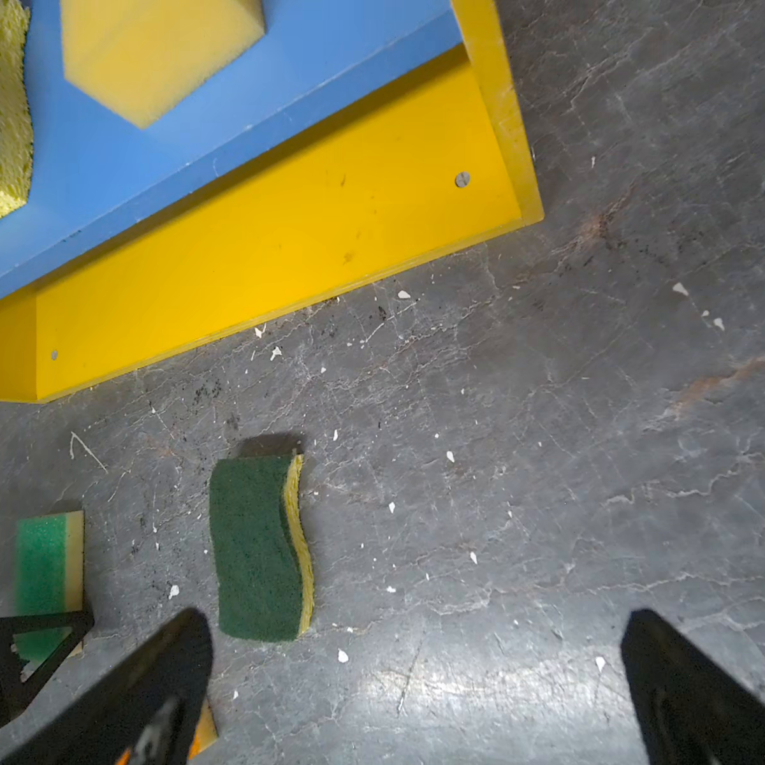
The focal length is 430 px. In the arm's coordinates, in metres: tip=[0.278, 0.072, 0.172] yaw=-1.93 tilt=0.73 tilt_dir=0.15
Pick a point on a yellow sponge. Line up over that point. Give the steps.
Yellow sponge: pixel (141, 49)
Where the gripper would land: (527, 520)
Offset right in the image ~ -0.106 m
Offset up in the image ~ 0.173 m
Image right, in the arm's axes = (cos(yaw), sin(yaw)) = (cos(-1.93), sin(-1.93)) = (-0.352, -0.936)
Image up, in the arm's axes = (-sin(yaw), cos(yaw)) = (0.936, -0.352)
Move = offset right * image right + offset up * image up = -0.106 * (-0.352, -0.936) + 0.173 * (0.936, -0.352) = (0.199, 0.038) m
Target = tip + move = (0.278, 0.072) + (0.199, 0.038) = (0.477, 0.110) m
Distance to move = sqrt(0.199**2 + 0.038**2) = 0.203 m
Lined up before moving (within 0.02 m)? 0.203 >= 0.02, so no
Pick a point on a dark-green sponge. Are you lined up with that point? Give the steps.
Dark-green sponge: pixel (264, 569)
Where the gripper would land: (527, 520)
Offset right in the image ~ -0.167 m
Offset up in the image ~ -0.034 m
Image right, in the arm's axes = (cos(yaw), sin(yaw)) = (cos(-1.93), sin(-1.93)) = (-0.352, -0.936)
Image up, in the arm's axes = (-sin(yaw), cos(yaw)) = (0.936, -0.352)
Move = offset right * image right + offset up * image up = -0.167 * (-0.352, -0.936) + (-0.034) * (0.936, -0.352) = (0.027, 0.168) m
Target = tip + move = (0.278, 0.072) + (0.027, 0.168) = (0.305, 0.240) m
Distance to move = sqrt(0.027**2 + 0.168**2) = 0.170 m
Lined up (within 0.02 m)? 0.170 >= 0.02, so no
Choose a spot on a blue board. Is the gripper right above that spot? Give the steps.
Blue board: pixel (111, 171)
Where the gripper would land: (527, 520)
Offset right in the image ~ -0.154 m
Offset up in the image ~ 0.153 m
Image right, in the arm's axes = (cos(yaw), sin(yaw)) = (cos(-1.93), sin(-1.93)) = (-0.352, -0.936)
Image up, in the arm's axes = (-sin(yaw), cos(yaw)) = (0.936, -0.352)
Move = offset right * image right + offset up * image up = -0.154 * (-0.352, -0.936) + 0.153 * (0.936, -0.352) = (0.197, 0.090) m
Target = tip + move = (0.278, 0.072) + (0.197, 0.090) = (0.475, 0.162) m
Distance to move = sqrt(0.197**2 + 0.090**2) = 0.217 m
Lined up (within 0.02 m)? 0.217 >= 0.02, so no
